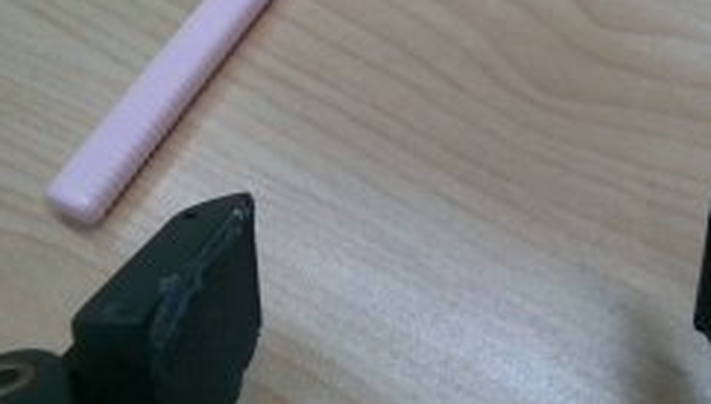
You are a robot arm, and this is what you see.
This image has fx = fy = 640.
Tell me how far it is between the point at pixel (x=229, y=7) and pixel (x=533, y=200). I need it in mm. 84 millimetres.
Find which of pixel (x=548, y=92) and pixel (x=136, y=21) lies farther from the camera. Pixel (x=136, y=21).
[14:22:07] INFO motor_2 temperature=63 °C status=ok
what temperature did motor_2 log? 63 °C
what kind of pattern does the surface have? wavy wood grain
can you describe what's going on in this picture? a close-up view looks down at a light wood-grain surface with a long, pale pink object lying at the upper left. a dark gripper finger with a scuffed edge pokes in at the lower left, and a sliver of another dark part shows at the right edge.
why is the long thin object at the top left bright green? it's actually a pale pink, not bright green.
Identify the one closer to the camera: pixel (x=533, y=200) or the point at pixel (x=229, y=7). Pixel (x=533, y=200).
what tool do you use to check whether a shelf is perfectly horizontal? a spirit level
